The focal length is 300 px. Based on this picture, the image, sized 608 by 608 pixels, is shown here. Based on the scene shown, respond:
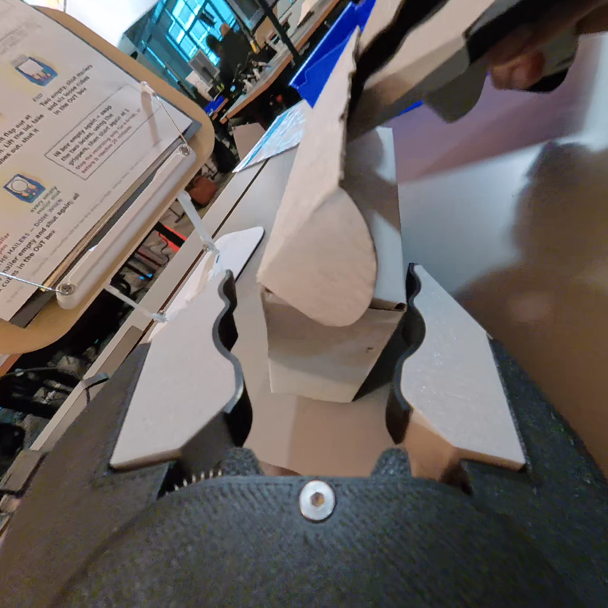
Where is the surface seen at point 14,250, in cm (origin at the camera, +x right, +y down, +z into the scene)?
(-26.0, -4.8, 28.6)

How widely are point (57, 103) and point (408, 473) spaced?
447mm

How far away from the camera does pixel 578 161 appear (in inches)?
6.88

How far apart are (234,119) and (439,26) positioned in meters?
2.993

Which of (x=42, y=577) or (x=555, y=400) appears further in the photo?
(x=555, y=400)

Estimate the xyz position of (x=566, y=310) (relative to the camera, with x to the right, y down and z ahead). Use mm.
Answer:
(130, 3, 138)

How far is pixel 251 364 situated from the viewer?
283 mm

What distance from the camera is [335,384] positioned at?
0.561 feet

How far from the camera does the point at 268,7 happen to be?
3.582ft

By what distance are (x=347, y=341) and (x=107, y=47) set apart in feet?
1.479

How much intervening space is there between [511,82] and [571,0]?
4.4 centimetres

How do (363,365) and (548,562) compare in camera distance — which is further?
(363,365)

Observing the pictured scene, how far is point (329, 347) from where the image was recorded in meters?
0.139

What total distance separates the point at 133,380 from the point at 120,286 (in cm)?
245.4

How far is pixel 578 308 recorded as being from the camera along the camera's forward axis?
0.443ft

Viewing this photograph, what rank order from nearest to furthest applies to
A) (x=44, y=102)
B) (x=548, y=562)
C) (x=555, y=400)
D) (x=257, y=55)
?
(x=548, y=562)
(x=555, y=400)
(x=44, y=102)
(x=257, y=55)

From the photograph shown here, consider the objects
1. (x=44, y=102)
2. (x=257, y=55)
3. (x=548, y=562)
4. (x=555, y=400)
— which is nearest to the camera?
(x=548, y=562)

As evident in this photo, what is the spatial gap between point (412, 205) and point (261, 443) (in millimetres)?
232

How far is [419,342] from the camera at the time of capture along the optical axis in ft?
0.316

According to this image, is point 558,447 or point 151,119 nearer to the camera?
point 558,447

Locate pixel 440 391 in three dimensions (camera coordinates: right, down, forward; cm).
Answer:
(3.5, 2.2, 7.2)

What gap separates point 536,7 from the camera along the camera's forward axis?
104 millimetres

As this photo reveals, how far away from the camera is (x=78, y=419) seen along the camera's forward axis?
0.233ft
